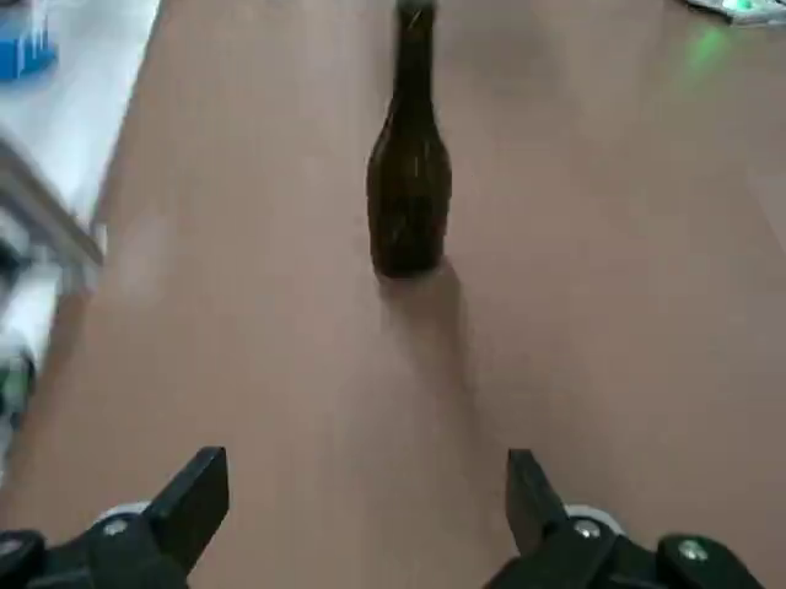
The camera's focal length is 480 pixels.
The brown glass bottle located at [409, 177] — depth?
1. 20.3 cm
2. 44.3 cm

2.

